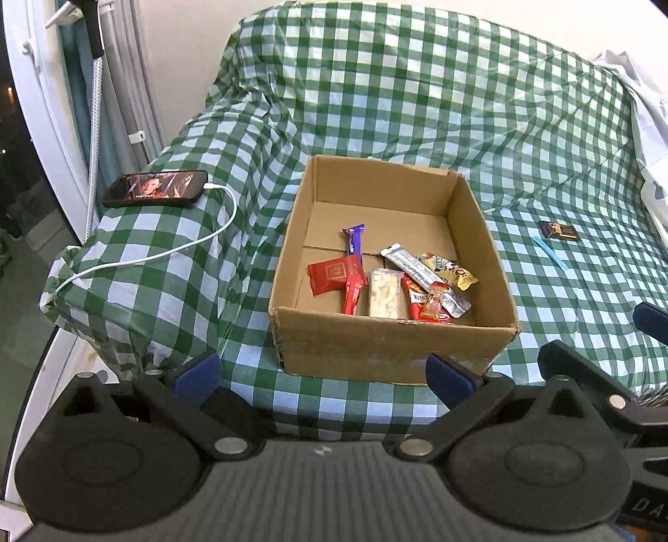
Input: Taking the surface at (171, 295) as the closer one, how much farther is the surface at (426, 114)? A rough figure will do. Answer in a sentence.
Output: Subtracting the depth of the surface at (171, 295) from that of the surface at (426, 114) gives 37 cm.
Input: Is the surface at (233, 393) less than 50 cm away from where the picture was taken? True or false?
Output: True.
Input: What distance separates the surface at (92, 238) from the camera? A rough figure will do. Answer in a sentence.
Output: The estimated depth of the surface at (92, 238) from the camera is 32 cm.
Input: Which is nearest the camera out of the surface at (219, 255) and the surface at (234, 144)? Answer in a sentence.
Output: For the surface at (219, 255) versus the surface at (234, 144), closer to the camera is the surface at (219, 255).
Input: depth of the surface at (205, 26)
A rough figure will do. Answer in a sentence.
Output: From the lens, the surface at (205, 26) is about 69 cm away.
